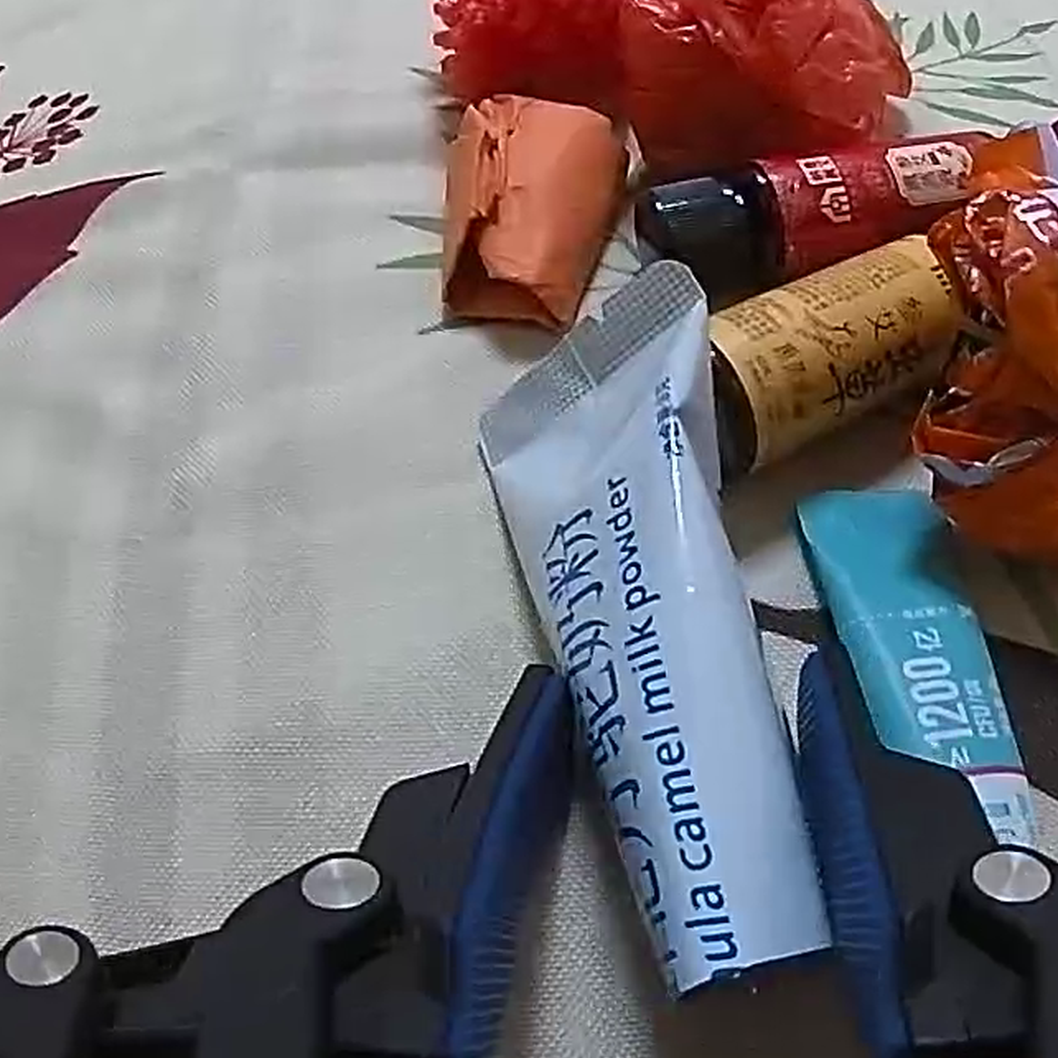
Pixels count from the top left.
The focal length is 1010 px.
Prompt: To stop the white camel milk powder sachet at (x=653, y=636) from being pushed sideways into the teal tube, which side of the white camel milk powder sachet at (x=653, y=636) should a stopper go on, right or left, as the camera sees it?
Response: right

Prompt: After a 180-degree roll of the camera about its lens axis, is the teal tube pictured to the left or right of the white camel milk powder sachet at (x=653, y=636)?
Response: left

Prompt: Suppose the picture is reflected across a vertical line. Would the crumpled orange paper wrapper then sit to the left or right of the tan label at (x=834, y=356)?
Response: right

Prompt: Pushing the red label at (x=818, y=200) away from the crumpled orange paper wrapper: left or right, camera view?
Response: right

